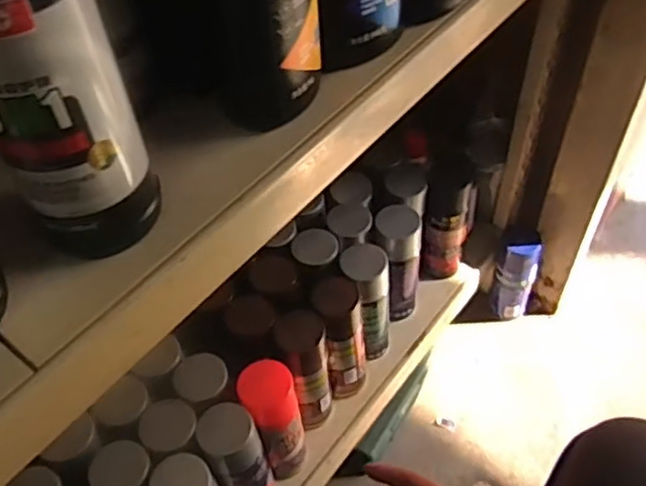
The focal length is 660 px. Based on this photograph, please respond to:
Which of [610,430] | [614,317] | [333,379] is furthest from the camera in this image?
[614,317]

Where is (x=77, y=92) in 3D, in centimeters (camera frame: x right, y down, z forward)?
(-13.1, -8.0, 35.1)

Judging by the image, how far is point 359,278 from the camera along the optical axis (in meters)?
0.840

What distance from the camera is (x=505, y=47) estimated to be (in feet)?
2.932

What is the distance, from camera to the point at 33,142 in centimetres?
35.7

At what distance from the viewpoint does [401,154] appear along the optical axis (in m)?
1.003

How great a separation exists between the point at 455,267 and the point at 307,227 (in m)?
0.281

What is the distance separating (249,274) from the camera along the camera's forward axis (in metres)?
0.846

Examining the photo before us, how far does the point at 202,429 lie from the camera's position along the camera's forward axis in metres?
0.710

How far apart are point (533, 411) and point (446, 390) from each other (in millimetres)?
142

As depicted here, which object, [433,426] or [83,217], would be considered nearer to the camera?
[83,217]

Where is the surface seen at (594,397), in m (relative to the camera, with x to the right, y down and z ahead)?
(0.444, 0.253, 1.078)

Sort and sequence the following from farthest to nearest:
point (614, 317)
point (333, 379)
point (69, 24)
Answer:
point (614, 317) > point (333, 379) > point (69, 24)

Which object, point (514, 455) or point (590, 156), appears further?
point (514, 455)

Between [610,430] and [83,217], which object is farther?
[610,430]

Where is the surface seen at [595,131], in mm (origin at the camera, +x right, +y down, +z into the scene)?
(377, -155, 913)

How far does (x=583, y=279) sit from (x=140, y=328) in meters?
0.973

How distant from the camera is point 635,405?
3.485 feet

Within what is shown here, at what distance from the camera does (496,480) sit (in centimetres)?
101.4

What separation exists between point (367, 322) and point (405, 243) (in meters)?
0.121

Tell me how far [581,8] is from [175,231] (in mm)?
627

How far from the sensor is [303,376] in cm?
82.4

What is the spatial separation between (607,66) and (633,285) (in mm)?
499
